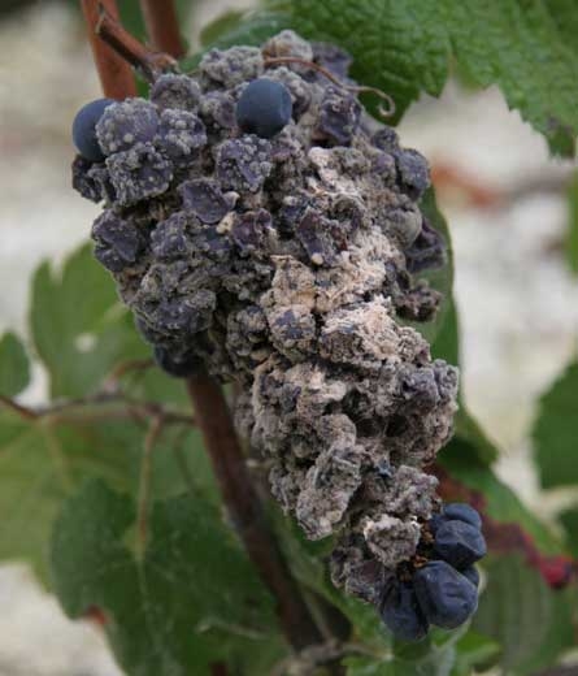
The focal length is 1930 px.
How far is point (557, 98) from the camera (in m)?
0.520
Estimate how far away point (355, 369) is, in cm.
42.6
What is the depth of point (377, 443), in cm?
42.3
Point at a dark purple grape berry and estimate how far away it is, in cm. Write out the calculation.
Location: (444, 594)
Edge pixels: (422, 568), (465, 620)
Size in pixels = √((465 - 422)² + (620 - 568)²) = 67 px
Actual size ≈ 1.5 cm
Depth = focal length · actual size / size in pixels = 1930 · 1.5 / 67 = 43.2 cm
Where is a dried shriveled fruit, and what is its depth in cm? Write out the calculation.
Location: (292, 291)
Edge pixels: (199, 68), (433, 619)
Size in pixels = √((433 - 199)² + (619 - 68)²) = 599 px
Actual size ≈ 13.9 cm
Depth = focal length · actual size / size in pixels = 1930 · 13.9 / 599 = 44.8 cm
